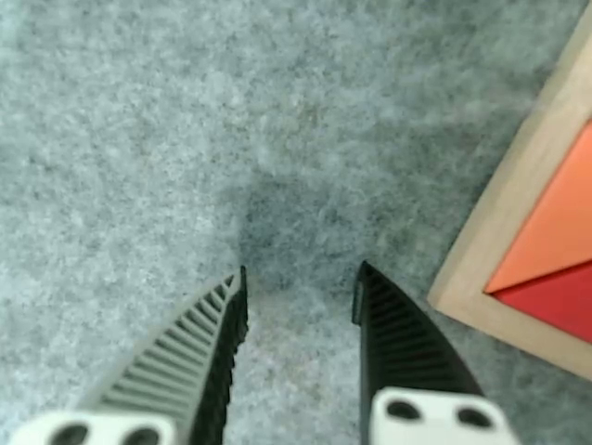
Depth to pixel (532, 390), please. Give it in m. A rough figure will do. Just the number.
0.12
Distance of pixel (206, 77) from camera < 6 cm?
No.
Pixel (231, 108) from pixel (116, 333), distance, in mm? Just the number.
72
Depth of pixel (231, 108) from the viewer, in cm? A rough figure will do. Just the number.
10
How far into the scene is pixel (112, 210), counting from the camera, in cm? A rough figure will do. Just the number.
11
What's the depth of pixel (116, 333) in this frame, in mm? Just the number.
122
